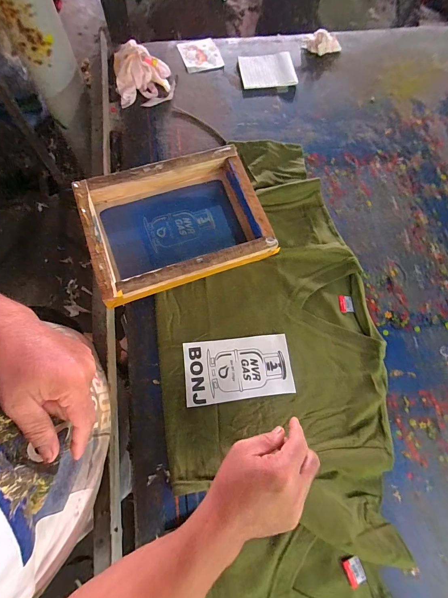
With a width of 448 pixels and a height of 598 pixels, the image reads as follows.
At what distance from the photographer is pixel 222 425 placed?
17.48 inches

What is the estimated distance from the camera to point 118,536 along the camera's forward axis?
39.1 cm

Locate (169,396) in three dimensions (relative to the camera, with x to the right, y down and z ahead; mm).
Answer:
(-92, 158, 454)

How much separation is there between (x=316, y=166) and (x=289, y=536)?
0.64m

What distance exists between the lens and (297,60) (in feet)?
2.25

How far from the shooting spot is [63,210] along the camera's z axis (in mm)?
1438

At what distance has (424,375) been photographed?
0.50 meters

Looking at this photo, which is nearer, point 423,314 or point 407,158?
point 423,314

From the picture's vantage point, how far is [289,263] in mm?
527

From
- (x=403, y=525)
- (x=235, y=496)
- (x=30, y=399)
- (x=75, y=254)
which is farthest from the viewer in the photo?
(x=75, y=254)

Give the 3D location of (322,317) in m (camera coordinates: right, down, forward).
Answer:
(0.166, 0.031, 0.510)

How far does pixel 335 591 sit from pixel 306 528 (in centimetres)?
8.0

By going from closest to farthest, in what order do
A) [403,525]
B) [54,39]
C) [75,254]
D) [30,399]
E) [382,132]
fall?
1. [30,399]
2. [403,525]
3. [54,39]
4. [382,132]
5. [75,254]

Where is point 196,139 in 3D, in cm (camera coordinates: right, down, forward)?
(-6.3, -34.4, 60.5)

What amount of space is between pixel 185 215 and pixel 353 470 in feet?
1.62

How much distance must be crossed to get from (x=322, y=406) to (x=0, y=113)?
1.87 metres

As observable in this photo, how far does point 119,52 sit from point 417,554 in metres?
1.02

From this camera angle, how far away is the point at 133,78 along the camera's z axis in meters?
0.58

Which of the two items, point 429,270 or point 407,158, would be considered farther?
point 407,158

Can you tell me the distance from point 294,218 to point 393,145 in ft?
0.97

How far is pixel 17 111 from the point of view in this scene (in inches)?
50.58

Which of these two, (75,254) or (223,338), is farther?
(75,254)

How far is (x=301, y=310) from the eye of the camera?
0.51 metres
